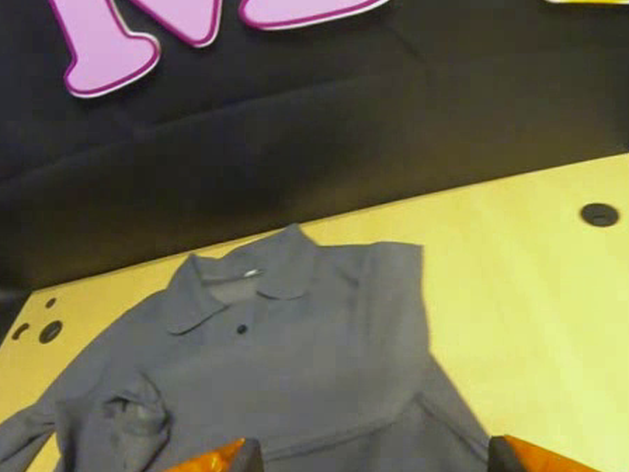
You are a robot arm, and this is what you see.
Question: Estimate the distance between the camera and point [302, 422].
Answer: 15.7 inches

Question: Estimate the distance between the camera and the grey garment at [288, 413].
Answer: 16.2 inches

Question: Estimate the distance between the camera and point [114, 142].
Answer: 20.5 inches

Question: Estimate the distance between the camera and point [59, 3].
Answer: 14.3 inches

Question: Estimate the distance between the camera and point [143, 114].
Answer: 19.4 inches

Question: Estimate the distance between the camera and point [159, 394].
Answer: 18.9 inches

